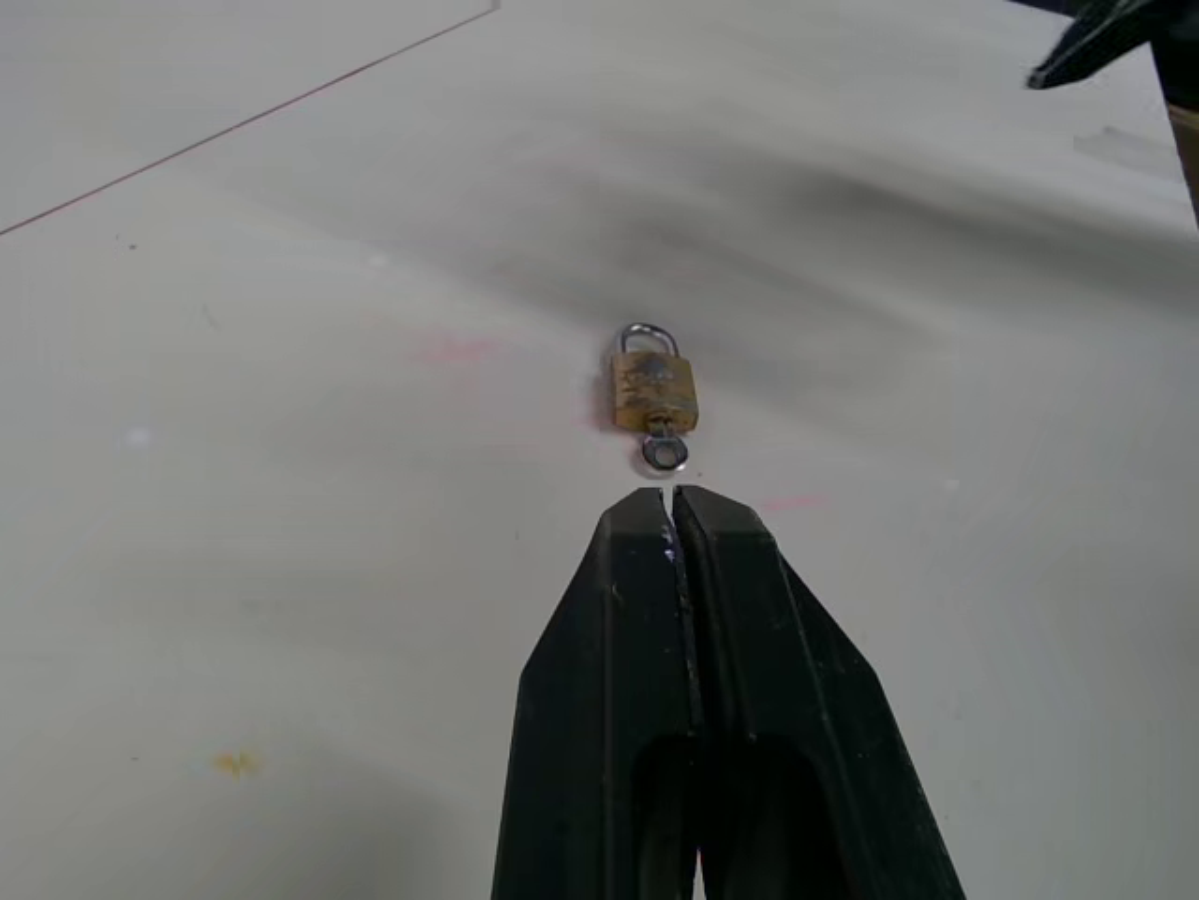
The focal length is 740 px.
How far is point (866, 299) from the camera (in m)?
0.255
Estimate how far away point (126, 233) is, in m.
0.226
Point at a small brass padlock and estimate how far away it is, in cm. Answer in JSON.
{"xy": [656, 404], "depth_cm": 19.6}
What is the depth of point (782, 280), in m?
0.255
